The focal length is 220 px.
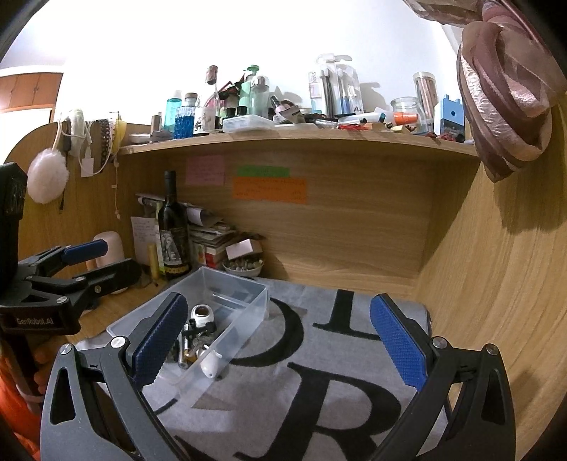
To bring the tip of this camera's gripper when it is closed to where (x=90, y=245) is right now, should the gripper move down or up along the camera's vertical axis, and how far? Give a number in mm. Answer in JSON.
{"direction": "up", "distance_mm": 27}

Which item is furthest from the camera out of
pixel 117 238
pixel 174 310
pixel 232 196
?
pixel 232 196

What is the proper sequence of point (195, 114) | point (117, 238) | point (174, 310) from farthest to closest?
point (117, 238) > point (195, 114) > point (174, 310)

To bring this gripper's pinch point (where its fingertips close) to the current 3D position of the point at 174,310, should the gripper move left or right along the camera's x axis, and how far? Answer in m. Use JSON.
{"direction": "left", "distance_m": 0.049}

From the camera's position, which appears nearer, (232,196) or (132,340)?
(132,340)

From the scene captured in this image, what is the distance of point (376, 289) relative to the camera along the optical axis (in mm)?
527

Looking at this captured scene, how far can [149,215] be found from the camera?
0.561 m

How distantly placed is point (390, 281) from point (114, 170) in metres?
0.785

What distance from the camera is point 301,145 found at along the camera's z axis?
378 millimetres

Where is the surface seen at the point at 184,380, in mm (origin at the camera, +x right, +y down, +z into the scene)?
(-106, 163, 192)

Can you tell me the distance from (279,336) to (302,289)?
0.549ft

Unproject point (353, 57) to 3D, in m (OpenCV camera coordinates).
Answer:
(0.195, -0.456, 0.397)

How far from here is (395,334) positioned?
78mm

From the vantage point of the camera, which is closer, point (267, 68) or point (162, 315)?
point (162, 315)

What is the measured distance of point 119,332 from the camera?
0.252m

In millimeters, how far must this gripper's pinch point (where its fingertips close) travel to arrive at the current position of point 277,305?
349

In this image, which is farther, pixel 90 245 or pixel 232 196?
pixel 232 196

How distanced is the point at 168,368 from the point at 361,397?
292mm

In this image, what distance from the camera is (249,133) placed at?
0.311 m

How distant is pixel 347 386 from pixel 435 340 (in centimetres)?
26.5

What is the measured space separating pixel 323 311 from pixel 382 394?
22.8cm

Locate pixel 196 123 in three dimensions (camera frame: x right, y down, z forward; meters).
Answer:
(-0.159, -0.221, 0.370)

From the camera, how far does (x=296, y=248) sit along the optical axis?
574mm

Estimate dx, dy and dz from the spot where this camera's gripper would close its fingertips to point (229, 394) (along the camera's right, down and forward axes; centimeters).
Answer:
(-6.8, 18.2, 11.2)

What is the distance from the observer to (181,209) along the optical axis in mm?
474

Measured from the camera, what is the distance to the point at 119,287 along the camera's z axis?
0.382ft

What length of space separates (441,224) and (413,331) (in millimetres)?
417
